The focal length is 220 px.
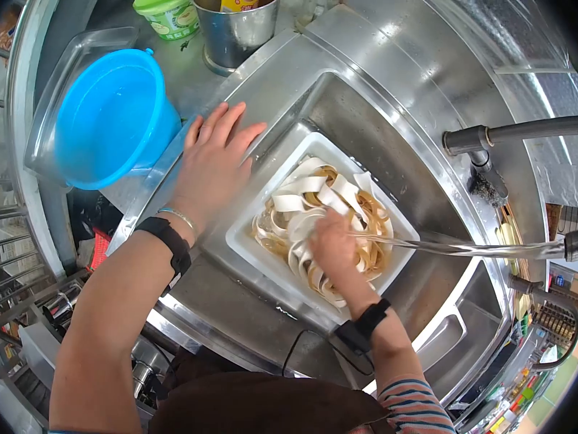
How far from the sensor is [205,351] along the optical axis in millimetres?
308

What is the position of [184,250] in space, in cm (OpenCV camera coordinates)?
(-11.5, 3.7, 22.4)

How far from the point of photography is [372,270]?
0.57 meters

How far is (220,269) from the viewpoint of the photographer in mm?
547

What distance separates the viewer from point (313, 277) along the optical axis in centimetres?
53.7

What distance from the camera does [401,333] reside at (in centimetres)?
32.0

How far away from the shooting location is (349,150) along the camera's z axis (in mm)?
583

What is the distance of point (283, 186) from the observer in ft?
1.76

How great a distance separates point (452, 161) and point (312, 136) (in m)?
0.30

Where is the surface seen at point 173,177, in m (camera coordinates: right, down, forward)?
(-0.168, -0.059, 0.290)

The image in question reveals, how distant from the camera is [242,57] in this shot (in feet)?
0.97

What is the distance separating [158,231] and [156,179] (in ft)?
0.42

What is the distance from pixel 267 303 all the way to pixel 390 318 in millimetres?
338

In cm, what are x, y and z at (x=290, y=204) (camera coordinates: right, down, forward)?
(0.3, -2.7, 50.2)

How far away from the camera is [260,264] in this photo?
496 millimetres
